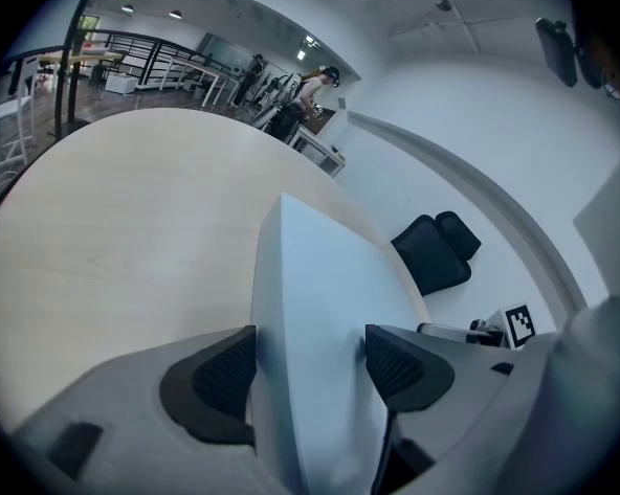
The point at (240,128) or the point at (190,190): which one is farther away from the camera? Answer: The point at (240,128).
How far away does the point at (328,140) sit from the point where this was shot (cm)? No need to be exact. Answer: ~262 cm.
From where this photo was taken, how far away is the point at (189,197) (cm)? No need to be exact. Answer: ~17 cm.
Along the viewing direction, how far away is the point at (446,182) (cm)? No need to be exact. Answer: ~97 cm.
